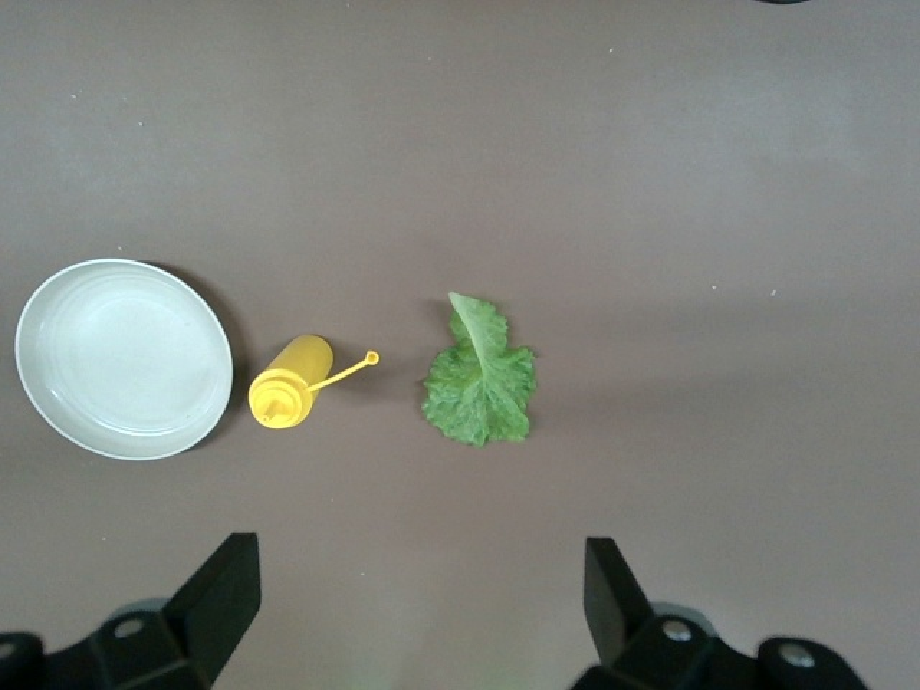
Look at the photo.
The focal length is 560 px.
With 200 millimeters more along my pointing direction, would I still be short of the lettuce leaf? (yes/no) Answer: Yes.
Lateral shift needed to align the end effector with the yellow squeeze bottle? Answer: Left: 119 millimeters.
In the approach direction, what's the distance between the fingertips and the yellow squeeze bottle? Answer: 250 millimeters.
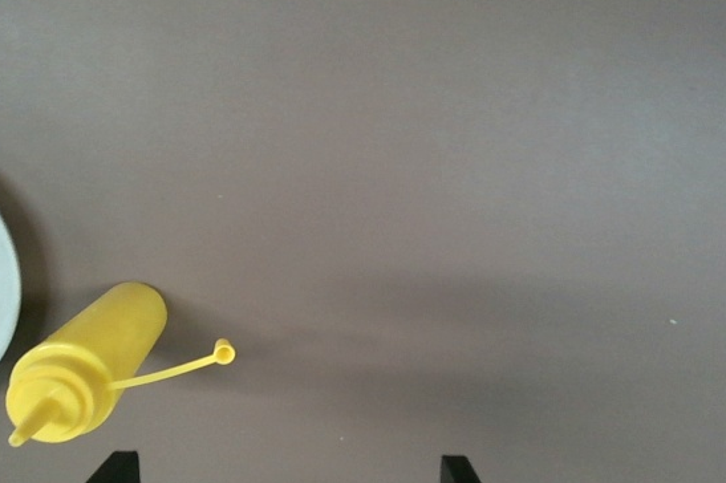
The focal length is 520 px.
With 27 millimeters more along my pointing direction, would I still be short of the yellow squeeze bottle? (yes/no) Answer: Yes.
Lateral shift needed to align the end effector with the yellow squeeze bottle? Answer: Left: 103 millimeters.
